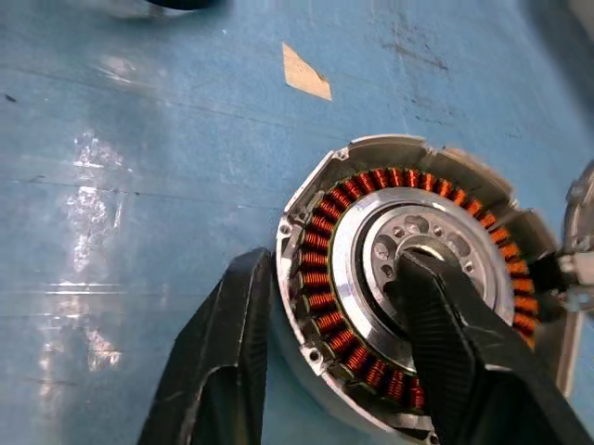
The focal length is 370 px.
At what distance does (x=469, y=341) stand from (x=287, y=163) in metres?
0.103

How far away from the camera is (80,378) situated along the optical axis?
0.311 ft

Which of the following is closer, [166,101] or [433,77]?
[166,101]

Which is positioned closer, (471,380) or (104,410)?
(471,380)

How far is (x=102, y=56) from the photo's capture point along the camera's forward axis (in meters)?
0.133

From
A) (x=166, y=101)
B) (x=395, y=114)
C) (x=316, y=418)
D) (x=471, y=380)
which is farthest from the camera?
(x=395, y=114)

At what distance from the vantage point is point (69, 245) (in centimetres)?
10.5

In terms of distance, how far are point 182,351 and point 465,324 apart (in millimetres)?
51

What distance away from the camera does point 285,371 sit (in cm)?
11.5

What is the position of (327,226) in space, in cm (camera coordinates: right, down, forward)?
(1.0, 0.0, 10.8)

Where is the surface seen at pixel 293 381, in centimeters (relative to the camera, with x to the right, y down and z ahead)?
(0.1, 4.9, 11.4)

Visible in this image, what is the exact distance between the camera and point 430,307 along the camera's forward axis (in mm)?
78

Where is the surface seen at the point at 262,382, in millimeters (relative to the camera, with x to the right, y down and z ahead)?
(-6, 31, 73)

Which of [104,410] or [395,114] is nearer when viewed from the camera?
[104,410]

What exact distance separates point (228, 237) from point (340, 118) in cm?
8.6

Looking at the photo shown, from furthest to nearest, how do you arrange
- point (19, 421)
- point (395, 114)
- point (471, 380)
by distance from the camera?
point (395, 114) > point (19, 421) > point (471, 380)

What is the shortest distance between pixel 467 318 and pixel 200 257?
82 millimetres

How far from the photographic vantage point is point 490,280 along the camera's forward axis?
109 millimetres

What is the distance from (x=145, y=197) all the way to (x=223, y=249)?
0.031 meters

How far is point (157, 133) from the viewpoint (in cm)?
13.0

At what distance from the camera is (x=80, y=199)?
0.111 metres

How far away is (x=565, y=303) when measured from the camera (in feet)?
0.357

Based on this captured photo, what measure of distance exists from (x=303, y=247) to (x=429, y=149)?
2.38 inches
